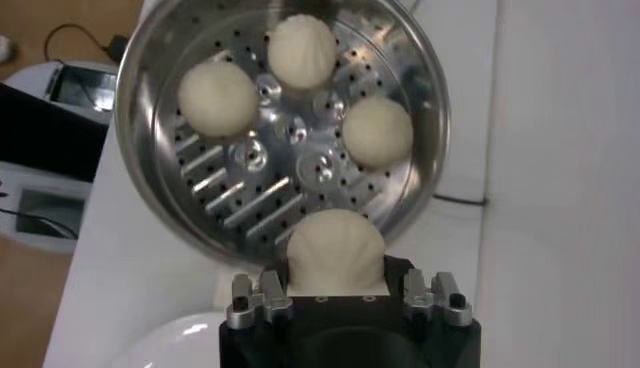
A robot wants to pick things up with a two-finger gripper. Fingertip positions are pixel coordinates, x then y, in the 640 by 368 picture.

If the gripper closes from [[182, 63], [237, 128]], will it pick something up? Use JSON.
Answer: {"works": false, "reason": "blocked"}

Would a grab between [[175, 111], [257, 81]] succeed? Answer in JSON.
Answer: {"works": true}

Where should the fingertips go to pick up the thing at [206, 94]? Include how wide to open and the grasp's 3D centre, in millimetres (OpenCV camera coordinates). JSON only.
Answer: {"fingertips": [[176, 117], [260, 87]], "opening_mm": 90, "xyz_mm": [-106, -90, 337]}

